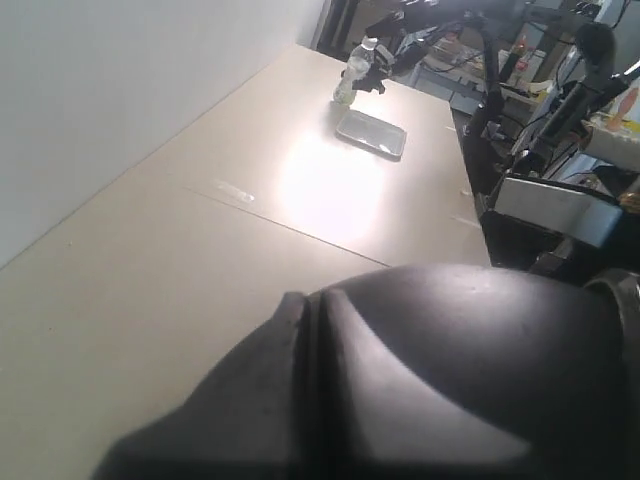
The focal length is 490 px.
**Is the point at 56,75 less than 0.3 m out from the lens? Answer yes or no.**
no

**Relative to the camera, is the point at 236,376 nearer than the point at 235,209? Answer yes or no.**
yes

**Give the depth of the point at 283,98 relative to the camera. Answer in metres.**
1.348

